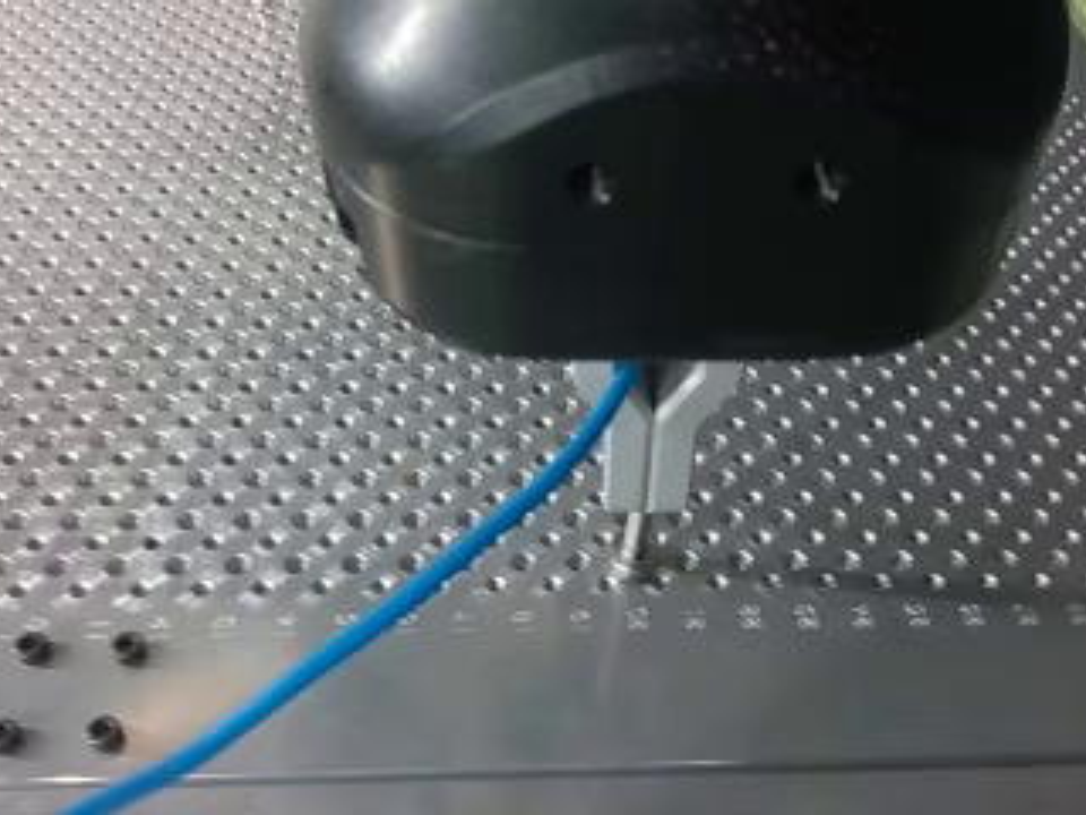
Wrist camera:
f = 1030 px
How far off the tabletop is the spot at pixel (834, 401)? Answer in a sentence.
It's 0.0 cm up.
